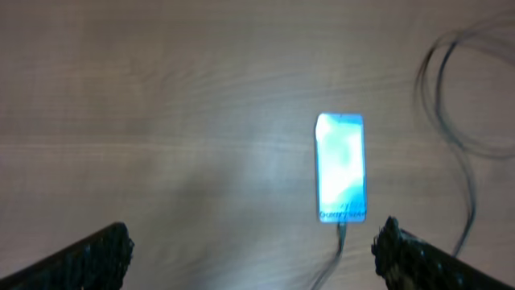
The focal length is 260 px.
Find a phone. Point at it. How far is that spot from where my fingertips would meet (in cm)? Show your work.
Where the fingertips would meet: at (255, 238), depth ≈ 9.5 cm
Phone: at (339, 128), depth ≈ 42.0 cm
Forward = object depth - fingertip depth = 42.0 - 9.5 = 32.5 cm
Right of the fingertips ≈ 13.1 cm
Down from the fingertips ≈ -6.1 cm
Distance = sqrt(forward^2 + right^2 + down^2) = sqrt(32.5^2 + 13.1^2 + (-6.1)^2) = 35.6 cm
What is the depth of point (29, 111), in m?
0.392
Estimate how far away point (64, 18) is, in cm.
41.6
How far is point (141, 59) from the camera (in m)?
0.416
